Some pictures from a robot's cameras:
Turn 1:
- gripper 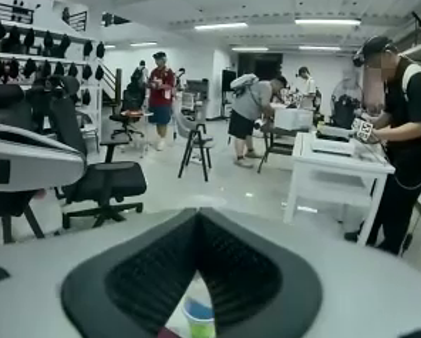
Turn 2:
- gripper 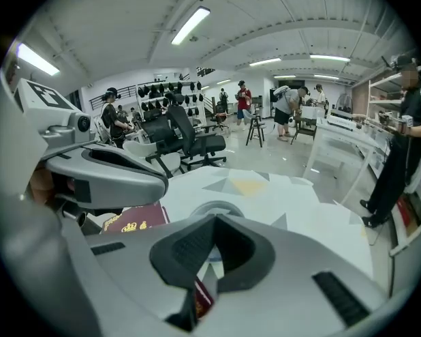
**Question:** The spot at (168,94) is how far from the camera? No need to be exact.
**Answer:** 1.0 metres

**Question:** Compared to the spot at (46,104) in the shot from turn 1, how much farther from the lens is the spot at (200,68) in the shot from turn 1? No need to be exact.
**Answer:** 2.5 metres

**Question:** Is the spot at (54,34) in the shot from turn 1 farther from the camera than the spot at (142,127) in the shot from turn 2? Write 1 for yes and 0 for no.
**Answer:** 1

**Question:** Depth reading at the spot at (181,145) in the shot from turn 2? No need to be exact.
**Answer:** 1.5 metres

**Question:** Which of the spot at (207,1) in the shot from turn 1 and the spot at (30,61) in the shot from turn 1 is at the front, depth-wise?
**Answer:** the spot at (30,61) in the shot from turn 1

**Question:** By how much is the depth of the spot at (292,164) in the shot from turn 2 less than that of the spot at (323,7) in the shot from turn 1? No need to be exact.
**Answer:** 1.7 metres

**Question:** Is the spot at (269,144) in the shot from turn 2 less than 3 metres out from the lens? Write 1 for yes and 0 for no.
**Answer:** 1

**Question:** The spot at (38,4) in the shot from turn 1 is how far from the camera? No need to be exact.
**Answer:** 5.6 metres

